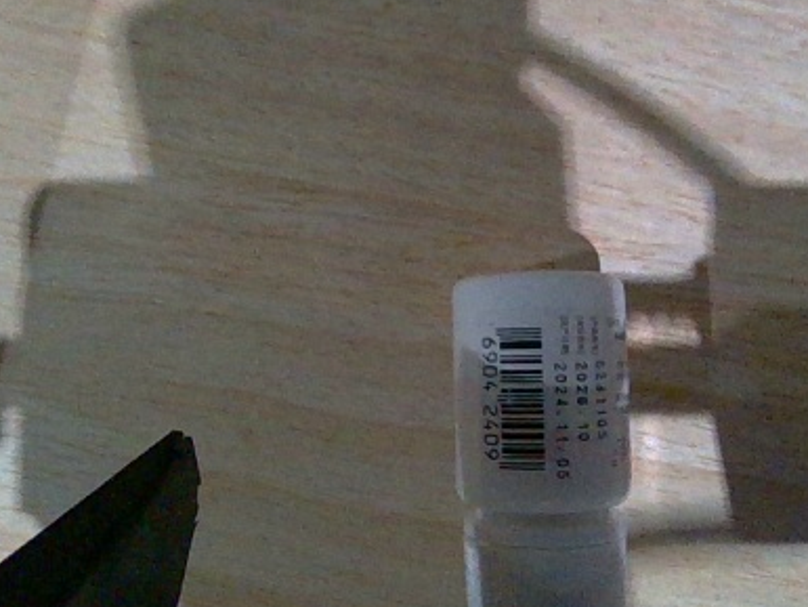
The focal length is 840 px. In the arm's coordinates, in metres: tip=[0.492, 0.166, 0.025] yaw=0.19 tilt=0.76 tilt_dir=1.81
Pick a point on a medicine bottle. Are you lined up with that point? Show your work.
Medicine bottle: pixel (544, 450)
Spot straight below the gripper: (524, 469)
Offset right in the picture: about 0.004 m
Offset up in the picture: about 0.002 m
Picture right, in the arm's axes = (cos(yaw), sin(yaw)) = (cos(0.19), sin(0.19)) = (0.982, 0.189)
Picture up, in the arm's axes = (-sin(yaw), cos(yaw)) = (-0.189, 0.982)
Move = offset right * picture right + offset up * picture up = 0.004 * (0.982, 0.189) + 0.002 * (-0.189, 0.982) = (0.004, 0.003) m
Goal = tip + move = (0.492, 0.166) + (0.004, 0.003) = (0.496, 0.169) m
Distance to move = sqrt(0.004^2 + 0.003^2) = 0.005 m
Lined up (within 0.02 m)? 0.005 < 0.02, so yes
